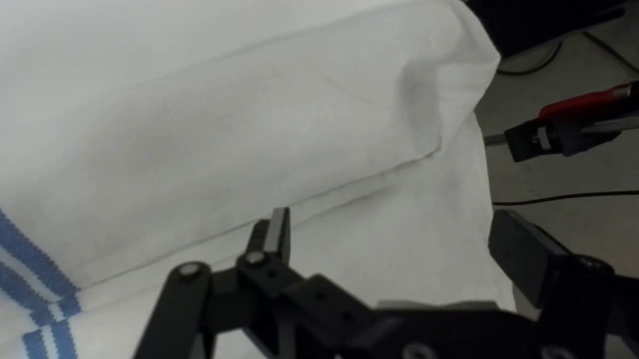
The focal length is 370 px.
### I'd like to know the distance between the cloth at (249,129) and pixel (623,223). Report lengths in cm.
The distance is about 132.1 cm.

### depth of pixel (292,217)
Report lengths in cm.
20.4 cm.

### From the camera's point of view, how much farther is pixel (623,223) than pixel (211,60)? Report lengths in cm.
90.6 cm, approximately.

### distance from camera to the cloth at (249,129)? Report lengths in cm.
19.5 cm from the camera.

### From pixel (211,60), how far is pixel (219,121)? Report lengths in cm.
It's about 3.3 cm.

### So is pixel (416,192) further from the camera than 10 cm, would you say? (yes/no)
yes

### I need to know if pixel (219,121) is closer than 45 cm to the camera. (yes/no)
yes

